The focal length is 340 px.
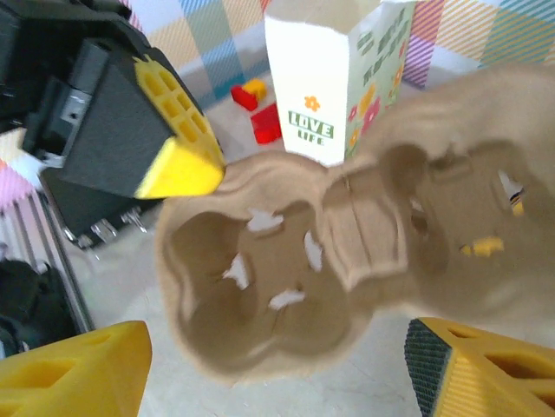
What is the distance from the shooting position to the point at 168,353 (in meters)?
0.463

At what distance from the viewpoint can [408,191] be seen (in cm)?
17.3

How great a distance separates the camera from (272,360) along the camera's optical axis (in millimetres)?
158

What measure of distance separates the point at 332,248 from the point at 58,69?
0.136 metres

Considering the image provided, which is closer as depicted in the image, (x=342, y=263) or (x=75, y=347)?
(x=75, y=347)

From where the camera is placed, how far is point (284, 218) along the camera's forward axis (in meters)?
0.199

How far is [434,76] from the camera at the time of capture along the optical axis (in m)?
0.650

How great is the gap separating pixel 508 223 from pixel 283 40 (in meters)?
0.324

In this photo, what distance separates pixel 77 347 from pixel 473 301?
0.142 metres

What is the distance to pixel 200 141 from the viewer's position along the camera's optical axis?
0.160 meters

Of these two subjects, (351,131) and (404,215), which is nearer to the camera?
(404,215)

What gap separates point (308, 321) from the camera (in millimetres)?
172

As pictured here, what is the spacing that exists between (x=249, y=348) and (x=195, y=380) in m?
0.322

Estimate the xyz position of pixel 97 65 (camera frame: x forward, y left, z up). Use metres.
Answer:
(0.131, 0.068, 0.056)

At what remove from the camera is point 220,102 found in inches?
29.68

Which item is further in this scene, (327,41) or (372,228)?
(327,41)

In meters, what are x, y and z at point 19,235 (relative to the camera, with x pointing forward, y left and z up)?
(0.632, 0.476, -0.049)
